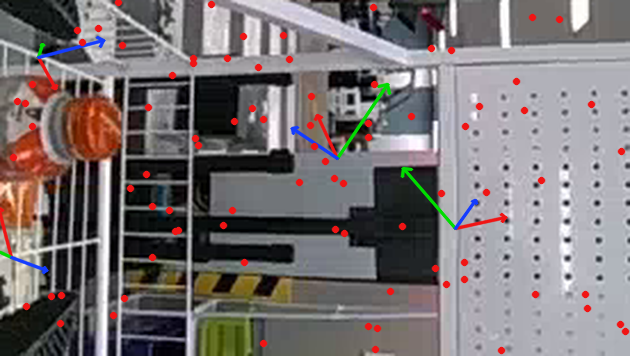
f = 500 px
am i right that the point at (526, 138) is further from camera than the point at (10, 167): Yes
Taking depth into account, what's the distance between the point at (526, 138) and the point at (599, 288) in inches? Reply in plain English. Straight-line distance, the point at (526, 138) to the point at (599, 288): 5.6 inches.
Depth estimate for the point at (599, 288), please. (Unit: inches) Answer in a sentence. Judging by eye, the point at (599, 288) is 17.5 inches from the camera.
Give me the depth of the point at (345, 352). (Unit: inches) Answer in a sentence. The estimated depth of the point at (345, 352) from the camera is 82.6 inches.
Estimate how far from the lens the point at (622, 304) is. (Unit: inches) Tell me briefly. The depth of the point at (622, 304) is 17.5 inches.
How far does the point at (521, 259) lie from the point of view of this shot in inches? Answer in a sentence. Relative to the camera, the point at (521, 259) sits at a depth of 17.8 inches.
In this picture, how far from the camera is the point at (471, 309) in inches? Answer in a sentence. The camera is separated from the point at (471, 309) by 18.0 inches.
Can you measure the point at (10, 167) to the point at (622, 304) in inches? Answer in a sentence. The point at (622, 304) lies at a distance from the point at (10, 167) of about 19.0 inches.
